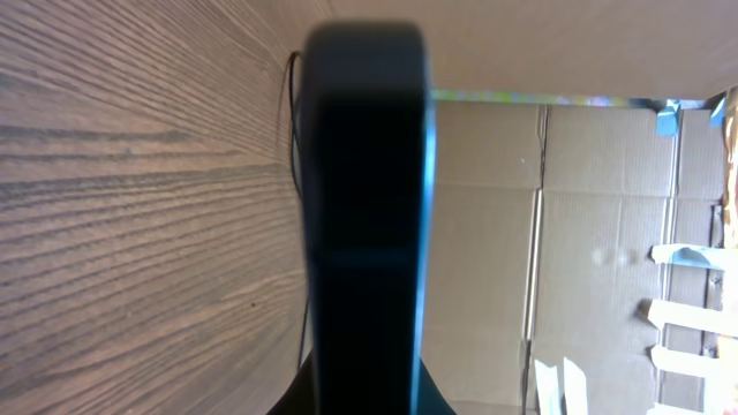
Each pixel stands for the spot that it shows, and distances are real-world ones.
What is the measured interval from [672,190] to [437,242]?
1.915 ft

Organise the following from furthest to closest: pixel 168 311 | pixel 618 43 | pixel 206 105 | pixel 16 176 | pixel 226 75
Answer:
pixel 618 43
pixel 226 75
pixel 206 105
pixel 168 311
pixel 16 176

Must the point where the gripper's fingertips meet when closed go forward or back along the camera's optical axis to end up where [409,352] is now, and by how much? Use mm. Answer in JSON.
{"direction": "back", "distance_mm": 40}

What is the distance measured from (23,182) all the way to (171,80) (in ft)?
0.345

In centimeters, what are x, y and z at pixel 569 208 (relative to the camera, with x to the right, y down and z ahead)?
(50.1, -0.1, 93.8)

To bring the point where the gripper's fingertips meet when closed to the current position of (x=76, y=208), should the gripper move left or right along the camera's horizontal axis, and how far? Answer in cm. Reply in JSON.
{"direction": "left", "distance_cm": 13.2}

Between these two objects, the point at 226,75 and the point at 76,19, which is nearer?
the point at 76,19

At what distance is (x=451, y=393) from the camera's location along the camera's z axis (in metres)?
0.977

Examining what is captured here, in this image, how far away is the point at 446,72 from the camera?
0.817 m

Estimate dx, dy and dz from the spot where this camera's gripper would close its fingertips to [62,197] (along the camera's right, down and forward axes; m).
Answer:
(-0.132, -0.038, 0.065)

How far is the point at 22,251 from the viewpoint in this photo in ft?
0.479

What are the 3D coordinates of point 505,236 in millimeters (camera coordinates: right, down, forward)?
(347, 73, 958)

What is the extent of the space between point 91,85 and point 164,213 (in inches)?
3.20

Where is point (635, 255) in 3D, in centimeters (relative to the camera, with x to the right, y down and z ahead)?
(65.9, 11.6, 91.9)

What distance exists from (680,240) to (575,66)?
0.536 m

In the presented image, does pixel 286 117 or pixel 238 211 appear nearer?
pixel 238 211

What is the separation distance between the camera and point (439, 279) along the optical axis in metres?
0.979

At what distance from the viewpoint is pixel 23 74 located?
0.467 ft

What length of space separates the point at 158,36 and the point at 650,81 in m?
0.902

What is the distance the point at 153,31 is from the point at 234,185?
12.8 centimetres

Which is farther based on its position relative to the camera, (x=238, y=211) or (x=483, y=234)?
(x=483, y=234)

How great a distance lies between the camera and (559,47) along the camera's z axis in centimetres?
65.4

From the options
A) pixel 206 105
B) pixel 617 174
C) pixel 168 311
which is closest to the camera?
pixel 168 311

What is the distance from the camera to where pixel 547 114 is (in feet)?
3.092

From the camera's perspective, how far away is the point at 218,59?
0.895 feet

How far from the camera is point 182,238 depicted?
24.5 cm

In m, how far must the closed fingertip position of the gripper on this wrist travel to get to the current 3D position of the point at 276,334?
0.358
